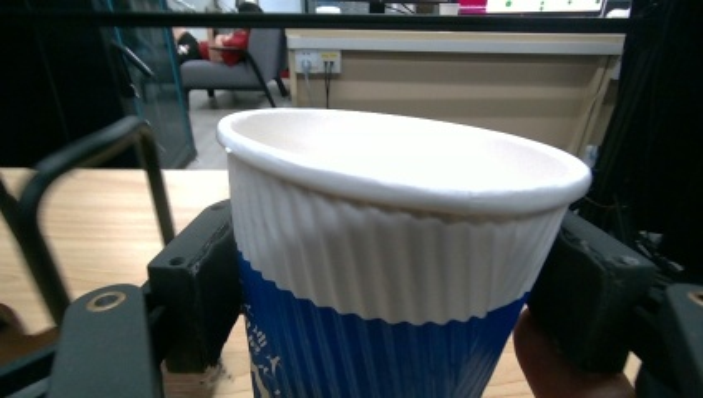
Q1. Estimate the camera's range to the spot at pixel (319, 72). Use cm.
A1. 135.9 cm.

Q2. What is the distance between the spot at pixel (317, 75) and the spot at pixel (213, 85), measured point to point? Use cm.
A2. 191.3 cm.

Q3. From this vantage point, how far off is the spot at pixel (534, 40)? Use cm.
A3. 128.9 cm.

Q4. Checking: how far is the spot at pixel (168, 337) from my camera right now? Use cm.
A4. 6.8 cm.

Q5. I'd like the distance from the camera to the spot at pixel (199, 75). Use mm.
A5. 2866 mm.

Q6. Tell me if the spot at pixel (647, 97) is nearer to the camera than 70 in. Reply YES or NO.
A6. YES.

